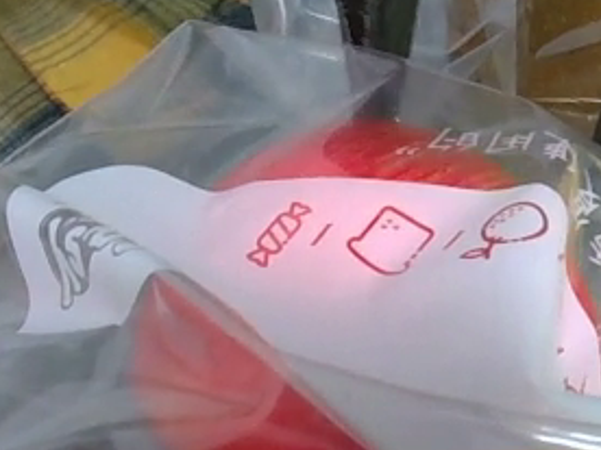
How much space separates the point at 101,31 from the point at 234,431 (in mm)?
191

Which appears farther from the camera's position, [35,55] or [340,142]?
[35,55]

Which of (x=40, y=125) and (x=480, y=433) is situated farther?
(x=40, y=125)

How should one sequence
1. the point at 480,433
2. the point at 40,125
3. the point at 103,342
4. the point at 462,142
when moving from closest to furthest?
the point at 480,433 < the point at 103,342 < the point at 462,142 < the point at 40,125

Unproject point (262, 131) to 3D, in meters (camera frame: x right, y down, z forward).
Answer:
(-0.006, -0.014, 0.136)

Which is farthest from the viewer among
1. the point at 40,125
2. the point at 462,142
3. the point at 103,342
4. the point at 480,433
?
the point at 40,125

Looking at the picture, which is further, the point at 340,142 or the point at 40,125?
the point at 40,125

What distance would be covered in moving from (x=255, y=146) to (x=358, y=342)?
0.151 feet

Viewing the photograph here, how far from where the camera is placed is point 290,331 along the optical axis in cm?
9.8

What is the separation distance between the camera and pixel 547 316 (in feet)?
0.314

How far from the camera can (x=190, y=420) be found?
87 millimetres

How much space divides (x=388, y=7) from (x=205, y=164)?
0.136 feet

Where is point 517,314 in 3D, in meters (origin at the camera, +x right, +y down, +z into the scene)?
(0.025, 0.010, 0.095)

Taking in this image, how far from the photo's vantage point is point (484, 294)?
9.7 centimetres

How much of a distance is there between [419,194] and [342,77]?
3.8 centimetres

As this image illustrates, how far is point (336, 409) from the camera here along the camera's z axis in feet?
0.274

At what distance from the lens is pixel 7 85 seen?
9.82 inches

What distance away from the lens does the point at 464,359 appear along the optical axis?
0.091 metres

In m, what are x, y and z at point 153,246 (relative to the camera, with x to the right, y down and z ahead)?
(-0.019, 0.003, 0.113)

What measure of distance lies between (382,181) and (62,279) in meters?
0.044

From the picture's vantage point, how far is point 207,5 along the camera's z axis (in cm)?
25.5

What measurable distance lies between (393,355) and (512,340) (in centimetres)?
1.3

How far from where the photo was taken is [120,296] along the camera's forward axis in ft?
0.331
